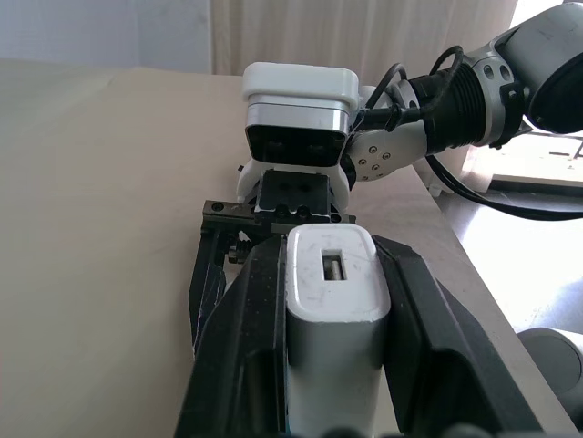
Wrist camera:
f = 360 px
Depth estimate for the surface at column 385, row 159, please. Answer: 25.5 cm
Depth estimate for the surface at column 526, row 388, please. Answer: 17.0 cm
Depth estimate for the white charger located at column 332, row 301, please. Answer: 7.4 cm
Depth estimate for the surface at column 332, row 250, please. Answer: 8.9 cm
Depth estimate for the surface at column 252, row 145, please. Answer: 16.7 cm
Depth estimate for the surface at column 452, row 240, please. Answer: 26.7 cm
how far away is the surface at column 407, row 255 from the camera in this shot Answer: 8.2 cm
